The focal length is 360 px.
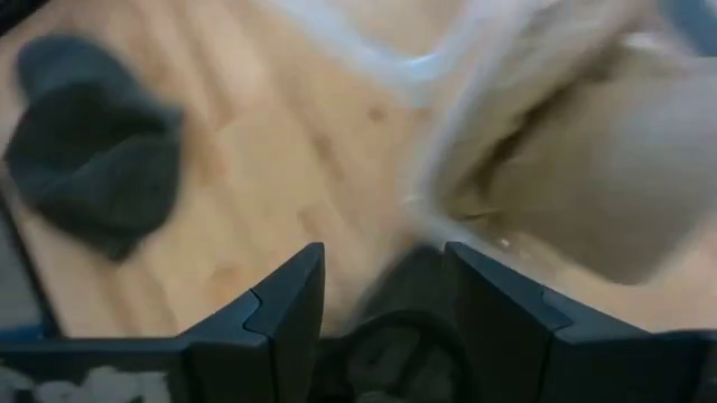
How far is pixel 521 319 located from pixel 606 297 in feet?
1.101

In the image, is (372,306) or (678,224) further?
(372,306)

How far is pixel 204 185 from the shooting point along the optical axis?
408 millimetres

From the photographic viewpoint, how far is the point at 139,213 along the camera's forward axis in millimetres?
385

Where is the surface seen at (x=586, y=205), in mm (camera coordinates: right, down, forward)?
(140, 2, 221)

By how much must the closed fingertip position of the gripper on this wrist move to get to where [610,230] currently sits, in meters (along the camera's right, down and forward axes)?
(0.139, -0.002, 0.105)

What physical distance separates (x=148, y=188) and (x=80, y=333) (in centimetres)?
20.2

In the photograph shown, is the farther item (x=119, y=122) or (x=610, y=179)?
(x=119, y=122)

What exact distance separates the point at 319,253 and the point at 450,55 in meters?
0.335

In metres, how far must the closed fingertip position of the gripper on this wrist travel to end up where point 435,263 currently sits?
0.228

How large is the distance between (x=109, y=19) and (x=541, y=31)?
1.620 feet

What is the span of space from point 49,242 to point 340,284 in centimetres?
36.6

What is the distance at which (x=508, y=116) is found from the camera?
0.743 ft

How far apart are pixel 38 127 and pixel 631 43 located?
0.529 meters

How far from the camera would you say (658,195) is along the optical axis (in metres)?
0.195

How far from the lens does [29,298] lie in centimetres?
43.7

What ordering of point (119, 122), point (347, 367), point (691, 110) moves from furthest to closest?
point (119, 122), point (347, 367), point (691, 110)

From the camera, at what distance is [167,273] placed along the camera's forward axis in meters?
0.410

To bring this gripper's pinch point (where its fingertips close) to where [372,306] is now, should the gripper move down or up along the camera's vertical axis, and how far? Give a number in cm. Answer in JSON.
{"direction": "down", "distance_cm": 7.3}

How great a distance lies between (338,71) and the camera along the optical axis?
0.389 meters

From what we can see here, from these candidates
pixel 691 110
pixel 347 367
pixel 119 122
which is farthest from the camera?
pixel 119 122

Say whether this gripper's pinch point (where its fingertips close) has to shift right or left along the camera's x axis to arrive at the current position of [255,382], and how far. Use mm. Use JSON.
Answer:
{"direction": "left", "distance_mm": 24}

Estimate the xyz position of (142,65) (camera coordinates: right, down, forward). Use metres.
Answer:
(-0.258, -0.165, 0.434)

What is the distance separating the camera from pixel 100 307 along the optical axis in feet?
1.384

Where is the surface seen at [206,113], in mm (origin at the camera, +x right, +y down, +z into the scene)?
(-172, -101, 414)

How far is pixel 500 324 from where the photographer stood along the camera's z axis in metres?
0.075

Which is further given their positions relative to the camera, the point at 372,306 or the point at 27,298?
the point at 27,298
